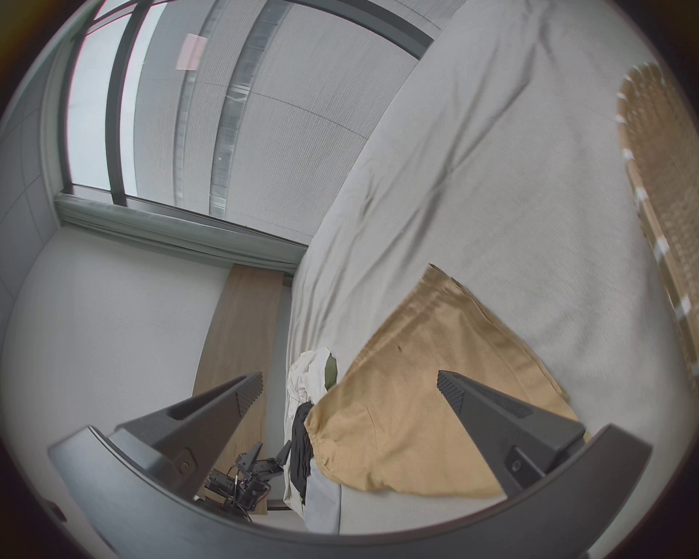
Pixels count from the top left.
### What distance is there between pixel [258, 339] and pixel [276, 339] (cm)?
Approximately 12.0 cm.

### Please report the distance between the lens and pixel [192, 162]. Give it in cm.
Approximately 79.5 cm.

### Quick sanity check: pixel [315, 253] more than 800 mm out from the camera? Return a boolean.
True

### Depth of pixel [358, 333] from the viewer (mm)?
Approximately 409 mm.

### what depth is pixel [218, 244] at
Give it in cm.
Approximately 106.9 cm.

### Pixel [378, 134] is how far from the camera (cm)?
Approximately 62.4 cm.

